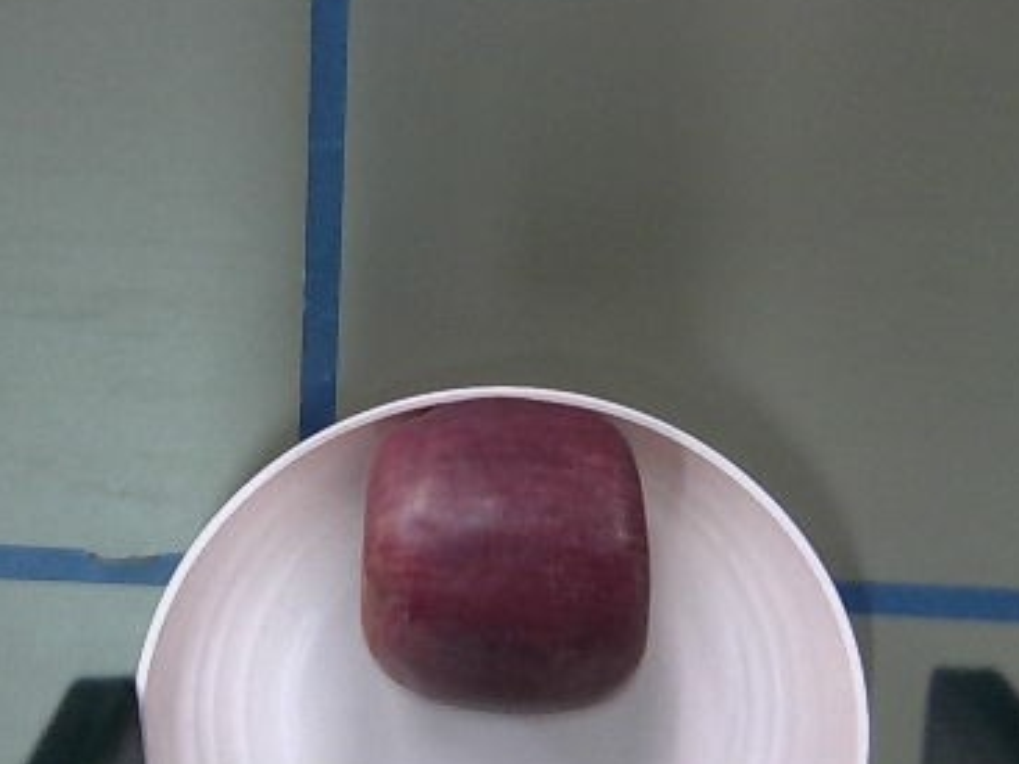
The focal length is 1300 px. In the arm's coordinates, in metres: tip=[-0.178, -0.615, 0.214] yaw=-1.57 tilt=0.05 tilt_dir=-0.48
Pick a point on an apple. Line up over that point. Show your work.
Apple: pixel (503, 501)
Going straight down, the gripper lands at: (487, 474)
Error right in the picture ~ 0.003 m
Error up in the picture ~ -0.006 m
Picture right, in the arm's axes = (cos(yaw), sin(yaw)) = (cos(-1.57), sin(-1.57)) = (0.001, -1.000)
Picture up, in the arm's axes = (-sin(yaw), cos(yaw)) = (1.000, 0.001)
Move = error right * picture right + error up * picture up = 0.003 * (0.001, -1.000) + (-0.006) * (1.000, 0.001) = (-0.006, -0.003) m
Target = tip + move = (-0.178, -0.615) + (-0.006, -0.003) = (-0.184, -0.618) m
Distance to move = sqrt((-0.006)**2 + (-0.003)**2) = 0.007 m
Lined up before the move (within 0.02 m)? 0.007 < 0.02, so yes
